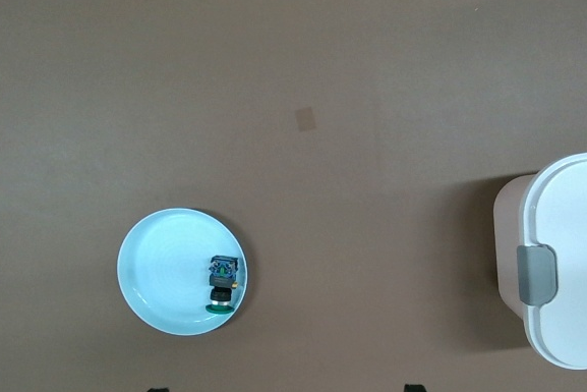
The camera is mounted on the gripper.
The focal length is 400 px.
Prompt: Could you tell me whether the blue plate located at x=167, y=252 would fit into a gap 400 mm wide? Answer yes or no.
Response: Yes.

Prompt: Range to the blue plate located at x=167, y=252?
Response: ~567 mm.

